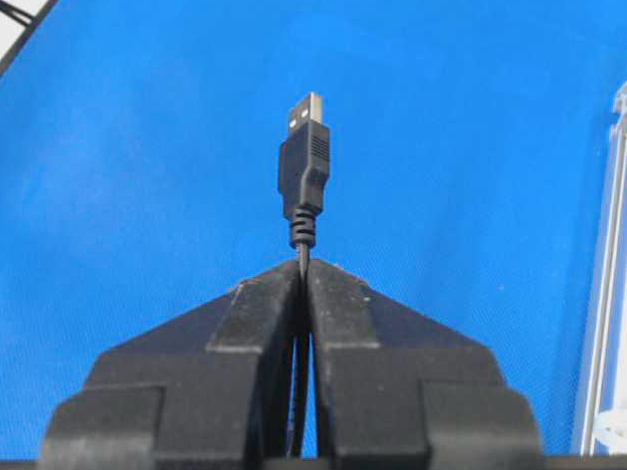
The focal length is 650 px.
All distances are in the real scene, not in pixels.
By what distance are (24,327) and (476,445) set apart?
0.663 feet

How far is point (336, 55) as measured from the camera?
30.7 centimetres

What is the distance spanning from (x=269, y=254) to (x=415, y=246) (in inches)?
2.31

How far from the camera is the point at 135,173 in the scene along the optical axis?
10.59 inches

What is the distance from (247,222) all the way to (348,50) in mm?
104

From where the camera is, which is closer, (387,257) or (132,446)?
(132,446)

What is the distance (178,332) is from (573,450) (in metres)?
0.179

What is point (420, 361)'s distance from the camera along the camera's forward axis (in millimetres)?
88

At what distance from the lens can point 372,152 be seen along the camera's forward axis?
28.3cm

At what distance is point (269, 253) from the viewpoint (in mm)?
256

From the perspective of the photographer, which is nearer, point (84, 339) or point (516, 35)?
point (84, 339)

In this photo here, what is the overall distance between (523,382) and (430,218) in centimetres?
7.4

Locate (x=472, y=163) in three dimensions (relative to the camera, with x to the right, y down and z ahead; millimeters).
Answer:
(69, -31, 284)

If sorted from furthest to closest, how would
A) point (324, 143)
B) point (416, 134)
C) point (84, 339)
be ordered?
point (416, 134) → point (84, 339) → point (324, 143)

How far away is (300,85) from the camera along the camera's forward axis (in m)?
0.297

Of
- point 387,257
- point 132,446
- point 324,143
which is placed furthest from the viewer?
point 387,257

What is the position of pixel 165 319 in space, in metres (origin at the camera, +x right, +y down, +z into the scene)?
(-0.055, 0.031, 0.241)

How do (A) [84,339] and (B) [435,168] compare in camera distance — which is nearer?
(A) [84,339]

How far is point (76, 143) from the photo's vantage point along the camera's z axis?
273 millimetres

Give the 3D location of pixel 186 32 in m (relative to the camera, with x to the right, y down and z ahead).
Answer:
(-0.059, -0.095, 0.306)

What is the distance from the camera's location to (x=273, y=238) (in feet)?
0.852

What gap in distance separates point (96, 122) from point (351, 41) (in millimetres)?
123

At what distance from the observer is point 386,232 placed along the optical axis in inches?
10.43
